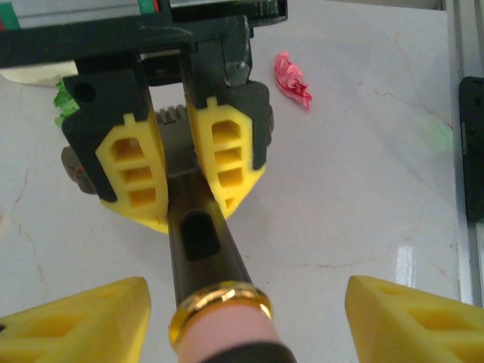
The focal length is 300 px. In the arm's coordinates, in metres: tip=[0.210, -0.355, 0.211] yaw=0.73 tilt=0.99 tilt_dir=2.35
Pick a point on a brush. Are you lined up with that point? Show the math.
Brush: pixel (200, 235)
Spot straight below the gripper: (247, 291)
Gap right in the image ≈ -0.016 m
Gap up in the image ≈ 0.020 m
Image right, in the arm's axes = (cos(yaw), sin(yaw)) = (cos(0.73), sin(0.73)) = (0.745, 0.667)
Image up, in the arm's axes = (-sin(yaw), cos(yaw)) = (-0.667, 0.745)
Move = gap right × image right + gap up × image up = -0.016 × (0.745, 0.667) + 0.020 × (-0.667, 0.745) = (-0.025, 0.004) m
New position = tip + move = (0.210, -0.355) + (-0.025, 0.004) = (0.185, -0.351) m
Length of the move = √((-0.025)² + 0.004²) = 0.025 m
Lined up (within 0.02 m)? 0.025 ≥ 0.02, so no
